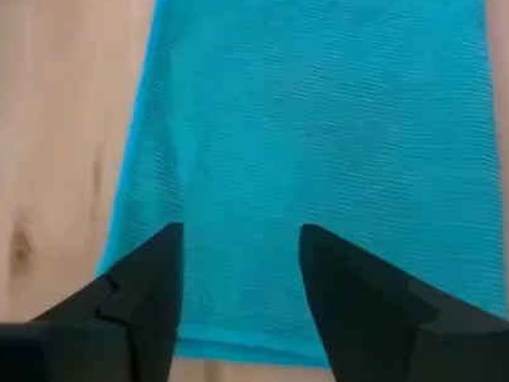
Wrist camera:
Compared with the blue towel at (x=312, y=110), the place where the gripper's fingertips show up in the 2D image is lower.
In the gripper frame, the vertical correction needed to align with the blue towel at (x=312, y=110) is 2 centimetres up.
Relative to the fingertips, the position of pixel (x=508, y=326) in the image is lower.
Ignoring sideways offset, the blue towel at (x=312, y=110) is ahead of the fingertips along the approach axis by 7 centimetres.
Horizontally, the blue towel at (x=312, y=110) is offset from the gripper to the right.
